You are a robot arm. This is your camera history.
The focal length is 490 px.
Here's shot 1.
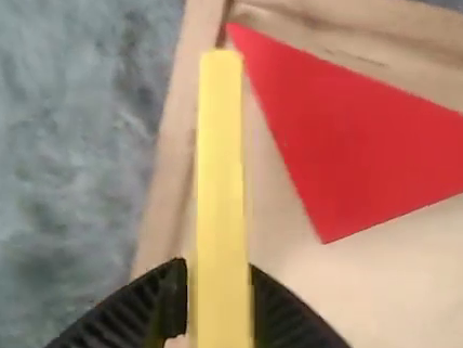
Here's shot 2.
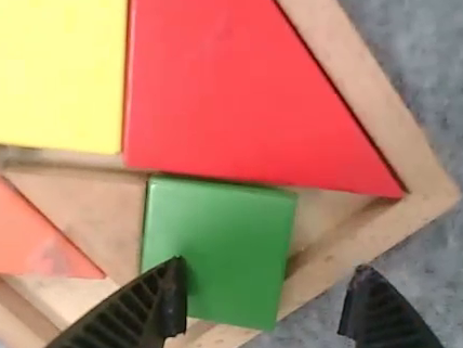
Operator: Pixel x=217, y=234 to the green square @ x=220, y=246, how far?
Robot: 3 mm.
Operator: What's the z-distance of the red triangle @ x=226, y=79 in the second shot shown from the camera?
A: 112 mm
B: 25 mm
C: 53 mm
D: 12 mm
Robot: A: 112 mm
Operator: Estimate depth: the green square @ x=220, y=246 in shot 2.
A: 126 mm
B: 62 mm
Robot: A: 126 mm
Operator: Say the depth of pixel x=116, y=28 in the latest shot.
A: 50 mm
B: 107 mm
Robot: B: 107 mm
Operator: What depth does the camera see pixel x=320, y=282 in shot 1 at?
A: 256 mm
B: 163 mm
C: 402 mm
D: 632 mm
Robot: B: 163 mm
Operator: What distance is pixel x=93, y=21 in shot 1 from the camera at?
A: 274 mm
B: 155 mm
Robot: B: 155 mm
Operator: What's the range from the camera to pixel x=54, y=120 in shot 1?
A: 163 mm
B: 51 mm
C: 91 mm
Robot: A: 163 mm
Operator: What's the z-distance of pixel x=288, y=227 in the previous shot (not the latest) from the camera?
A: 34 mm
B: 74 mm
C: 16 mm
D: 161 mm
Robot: D: 161 mm
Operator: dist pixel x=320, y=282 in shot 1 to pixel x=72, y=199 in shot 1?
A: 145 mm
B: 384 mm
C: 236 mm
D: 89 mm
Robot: D: 89 mm
